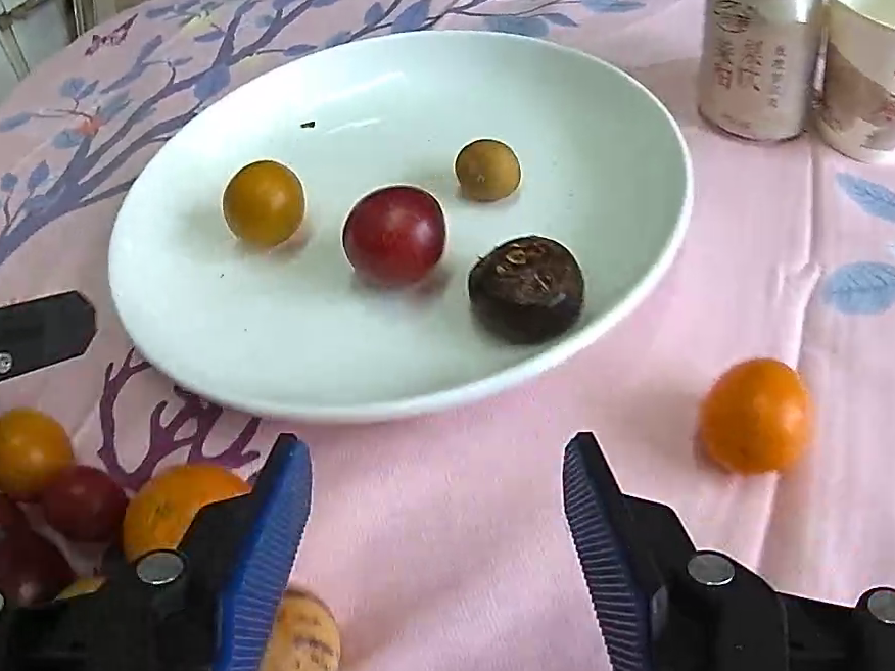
Question: Would moving the gripper leftward in the image take it from the dark brown fruit at <526, 289> toward the loose orange fruit at <756, 417>? Return JSON.
Answer: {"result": "no"}

Question: Suppose the picture is drawn on a screen starting at its bottom row. Which shows up first, the loose orange fruit at <756, 417> or the paper cup? Return JSON.
Answer: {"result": "the loose orange fruit"}

Question: If the small tan fruit at <485, 169> and the paper cup got mixed up and traded places, where would the paper cup sit relative to the small tan fruit at <485, 169> afterward, left or right? Return JSON.
Answer: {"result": "left"}

